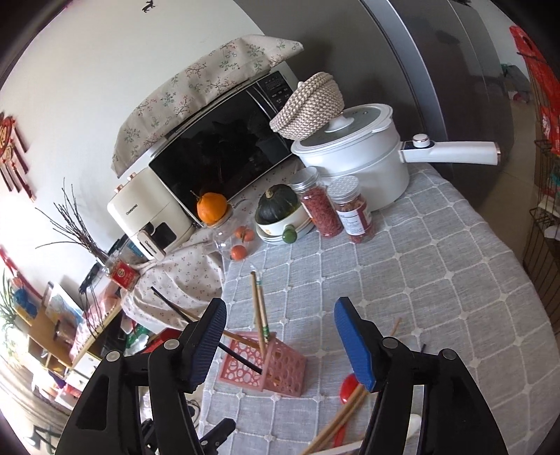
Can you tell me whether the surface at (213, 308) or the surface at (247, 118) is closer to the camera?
surface at (213, 308)
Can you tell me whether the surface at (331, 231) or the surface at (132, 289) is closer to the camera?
surface at (331, 231)
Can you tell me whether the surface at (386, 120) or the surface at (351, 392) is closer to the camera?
surface at (351, 392)
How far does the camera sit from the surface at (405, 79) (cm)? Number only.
32.4
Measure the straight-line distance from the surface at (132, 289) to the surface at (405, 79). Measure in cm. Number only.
107.2
